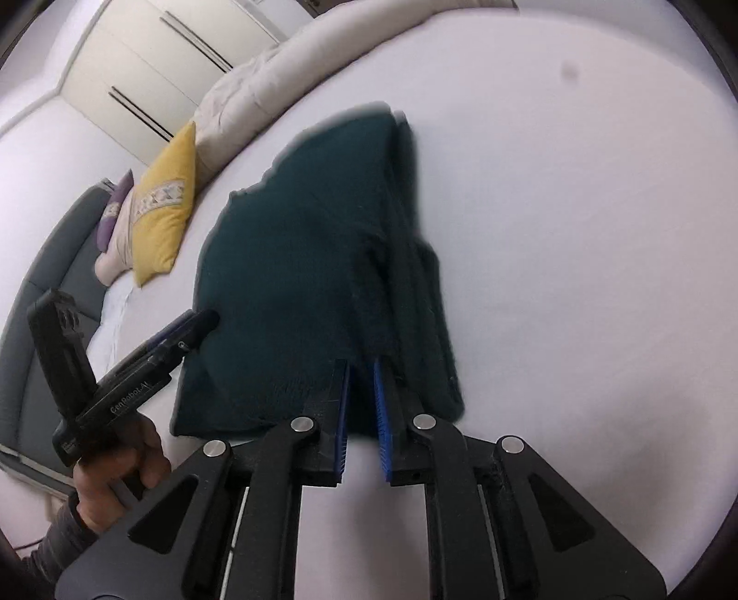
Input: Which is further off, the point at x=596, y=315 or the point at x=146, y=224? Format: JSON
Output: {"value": "point at x=146, y=224"}
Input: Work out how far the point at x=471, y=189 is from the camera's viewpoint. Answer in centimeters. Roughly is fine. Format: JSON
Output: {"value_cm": 14}
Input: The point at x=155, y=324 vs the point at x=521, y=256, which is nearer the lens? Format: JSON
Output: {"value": "point at x=521, y=256"}
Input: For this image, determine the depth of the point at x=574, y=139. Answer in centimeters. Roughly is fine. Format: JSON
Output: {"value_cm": 11}
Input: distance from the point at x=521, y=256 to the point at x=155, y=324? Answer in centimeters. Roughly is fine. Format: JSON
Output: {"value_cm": 54}
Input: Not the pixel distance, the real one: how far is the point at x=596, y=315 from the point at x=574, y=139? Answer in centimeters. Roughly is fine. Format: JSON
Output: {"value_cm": 11}
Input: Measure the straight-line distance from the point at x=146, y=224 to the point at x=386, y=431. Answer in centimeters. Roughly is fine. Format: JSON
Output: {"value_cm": 77}
